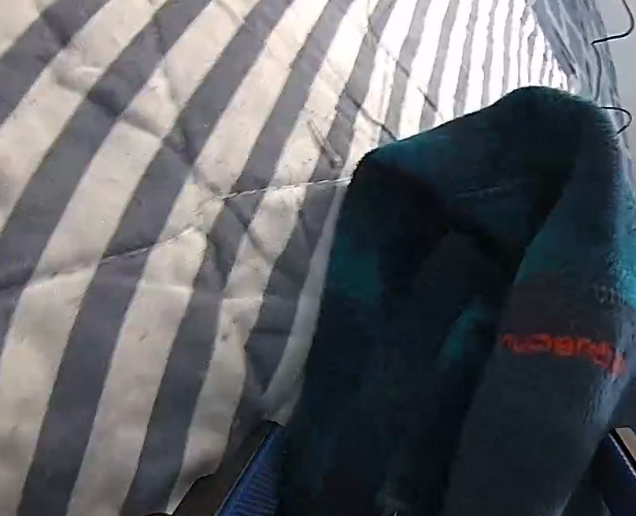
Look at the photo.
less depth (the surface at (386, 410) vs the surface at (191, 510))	The surface at (191, 510).
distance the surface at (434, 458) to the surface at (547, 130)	97 millimeters.
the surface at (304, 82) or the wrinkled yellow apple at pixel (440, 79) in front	No wrinkled yellow apple in this image.
